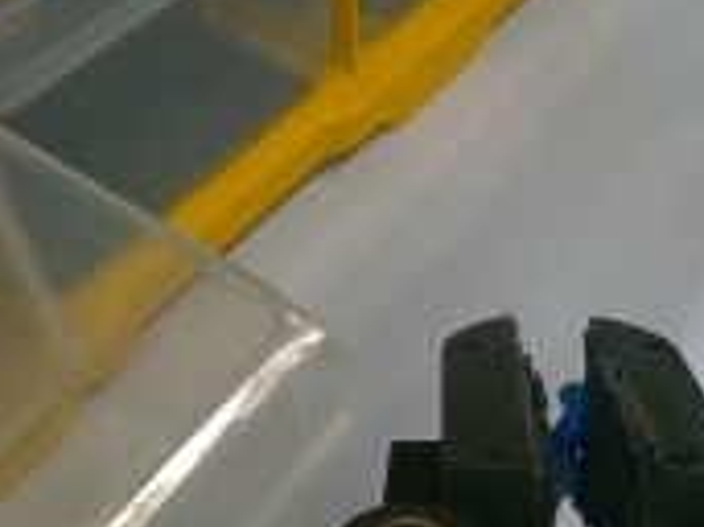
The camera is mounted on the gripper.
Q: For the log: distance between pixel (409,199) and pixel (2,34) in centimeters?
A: 14.0 cm
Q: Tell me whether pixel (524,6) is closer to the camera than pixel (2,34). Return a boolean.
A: False
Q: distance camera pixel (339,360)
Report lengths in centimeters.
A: 12.8 cm
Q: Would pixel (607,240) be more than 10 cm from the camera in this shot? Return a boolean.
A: True
